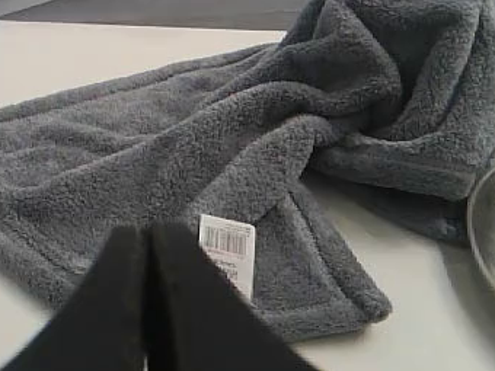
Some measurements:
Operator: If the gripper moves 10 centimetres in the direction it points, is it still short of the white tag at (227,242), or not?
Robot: yes
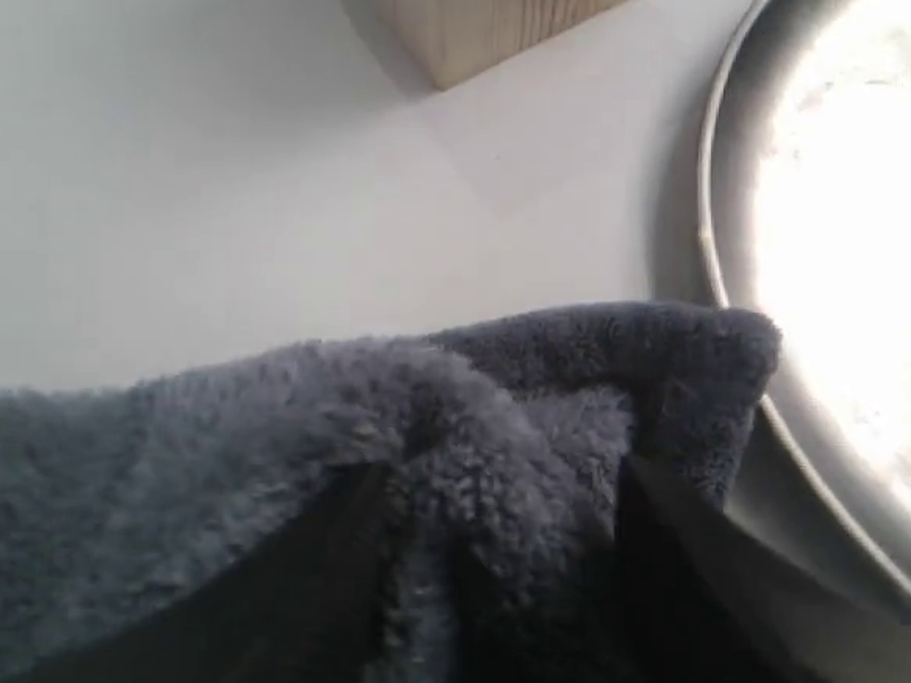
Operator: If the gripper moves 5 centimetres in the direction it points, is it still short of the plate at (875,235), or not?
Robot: yes
